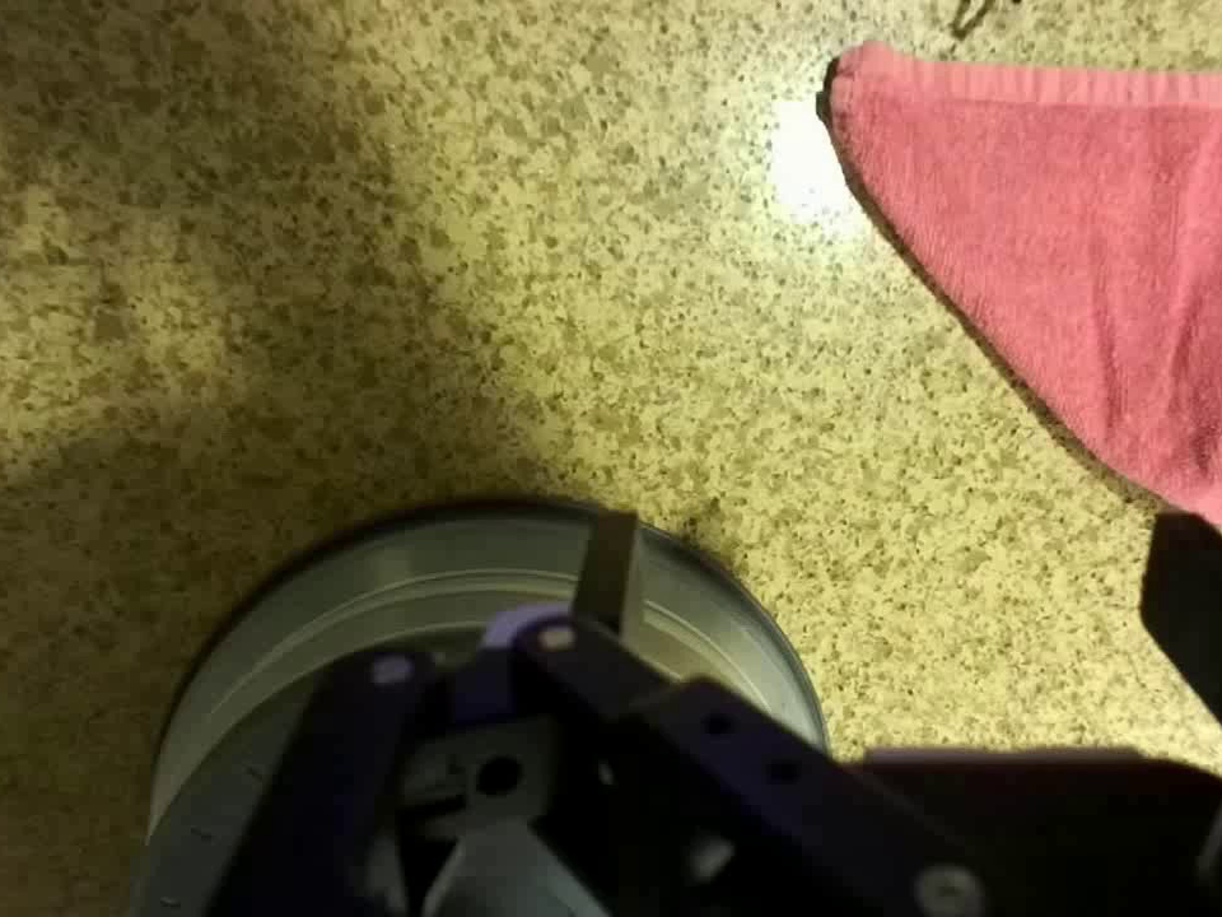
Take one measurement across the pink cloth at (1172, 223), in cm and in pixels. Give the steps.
Physical size ~ 15.6 cm
Edge pixels: (1153, 491), (1184, 74)
Size in the image = sqrt((1184 - 1153)**2 + (491 - 74)**2) = 418 px
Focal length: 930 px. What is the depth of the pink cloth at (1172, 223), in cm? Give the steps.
Distance = focal length * physical size / size in the image = 930 * 15.6 / 418 = 34.7 cm
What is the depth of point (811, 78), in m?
0.336
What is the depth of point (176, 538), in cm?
33.6
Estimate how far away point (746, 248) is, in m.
0.344
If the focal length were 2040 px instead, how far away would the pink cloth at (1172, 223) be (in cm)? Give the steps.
Distance = focal length * physical size / size in the image = 2040 * 15.6 / 418 = 76.1 cm
